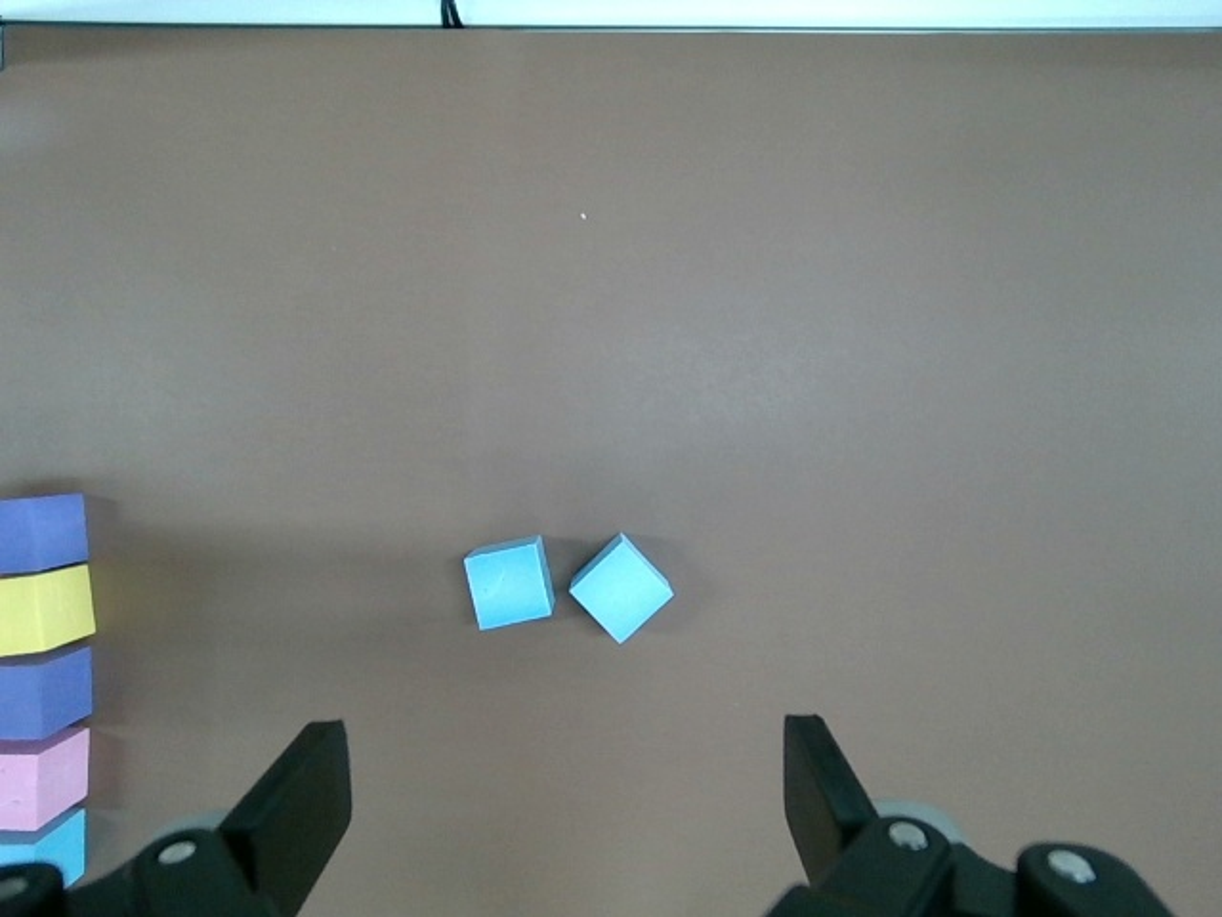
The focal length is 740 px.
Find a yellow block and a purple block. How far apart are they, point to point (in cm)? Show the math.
Yellow block: at (44, 606), depth ≈ 59.8 cm
Purple block: at (48, 686), depth ≈ 60.3 cm
Offset in the image plane ≈ 6.7 cm
Depth offset = 60.3 − 59.8 = 0.5 cm
Distance = √(offset in the image plane² + depth offset²) = √(6.7² + 0.5²) = 6.7 cm
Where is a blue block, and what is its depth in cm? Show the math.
Pixel: (617, 587)
Opposite edges: (594, 560), (647, 617)
Apparent span = √((647 − 594)² + (617 − 560)²) = 78 px
Physical span ≈ 6.4 cm
Distance from the camera = focal length × physical span / apparent span = 740 × 6.4 / 78 = 60.7 cm
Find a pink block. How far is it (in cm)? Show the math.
Pixel: (44, 774)
Opposite edges: (44, 740), (44, 824)
Apparent span = 824 − 740 = 84 px
Physical span ≈ 6.9 cm
Distance from the camera = focal length × physical span / apparent span = 740 × 6.9 / 84 = 60.8 cm
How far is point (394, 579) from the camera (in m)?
0.652
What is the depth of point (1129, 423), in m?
0.645
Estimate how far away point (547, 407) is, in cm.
64.7
